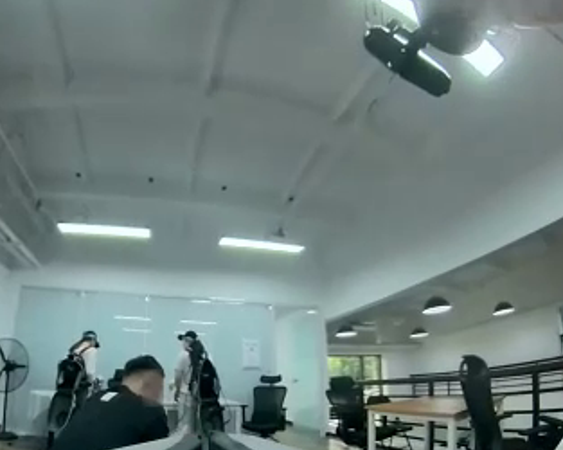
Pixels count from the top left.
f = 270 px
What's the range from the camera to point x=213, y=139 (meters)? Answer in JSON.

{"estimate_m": 3.31}

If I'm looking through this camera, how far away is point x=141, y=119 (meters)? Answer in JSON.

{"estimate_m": 2.87}

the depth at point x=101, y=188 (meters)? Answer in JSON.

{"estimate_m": 3.40}

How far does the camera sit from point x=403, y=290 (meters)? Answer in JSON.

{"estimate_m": 3.70}

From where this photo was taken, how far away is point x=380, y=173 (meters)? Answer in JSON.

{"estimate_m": 4.22}

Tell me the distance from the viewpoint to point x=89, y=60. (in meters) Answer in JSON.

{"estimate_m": 2.15}

